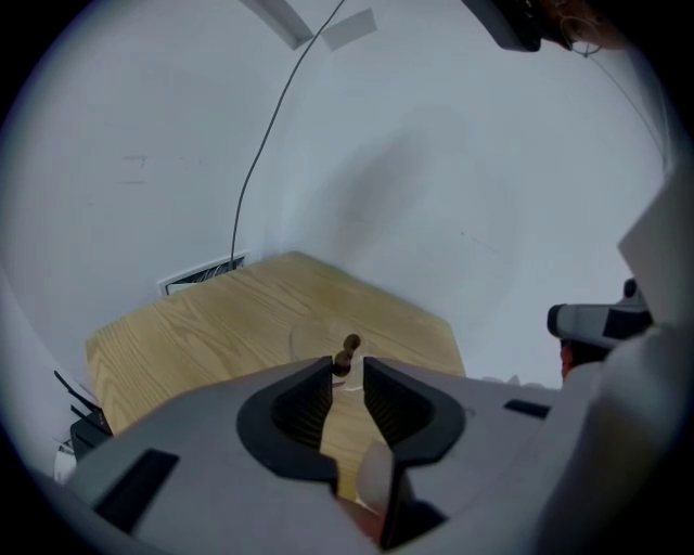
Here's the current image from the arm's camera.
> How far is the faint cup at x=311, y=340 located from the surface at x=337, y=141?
approximately 55.8 cm
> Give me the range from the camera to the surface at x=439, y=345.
approximately 36.6 cm
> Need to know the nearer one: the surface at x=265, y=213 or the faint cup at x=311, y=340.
the faint cup at x=311, y=340
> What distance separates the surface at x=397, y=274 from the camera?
approximately 51.3 cm
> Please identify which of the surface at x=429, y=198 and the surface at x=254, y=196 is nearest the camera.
the surface at x=429, y=198
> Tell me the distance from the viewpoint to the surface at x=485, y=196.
approximately 34.8 cm
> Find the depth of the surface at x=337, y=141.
approximately 42.6 cm
